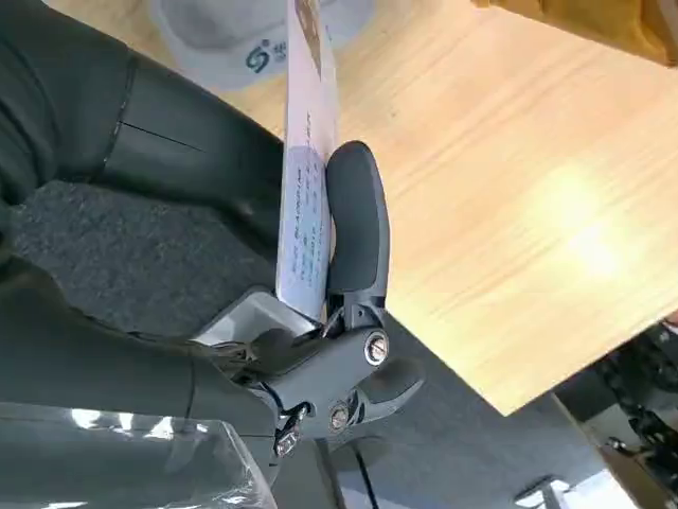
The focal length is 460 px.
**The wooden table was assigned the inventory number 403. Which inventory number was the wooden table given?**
The wooden table was given inventory number 403.

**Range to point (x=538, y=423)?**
97 inches

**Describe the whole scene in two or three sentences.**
A dark grey gripper holds a thin, pale item with printed text on it beside a light wooden tabletop. Black robot-like parts and a piece of clear plastic are on the left, with a grey floor below. A grey patch with a dark logo and part of a yellow-brown object are near the top.

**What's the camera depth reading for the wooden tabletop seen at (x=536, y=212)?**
13 inches

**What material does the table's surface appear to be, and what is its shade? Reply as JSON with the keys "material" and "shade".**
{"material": "wood", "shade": "light"}

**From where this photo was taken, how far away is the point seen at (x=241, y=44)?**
7 inches

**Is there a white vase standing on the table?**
No, there is no white vase on the table.

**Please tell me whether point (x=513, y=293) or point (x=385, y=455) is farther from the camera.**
point (x=385, y=455)

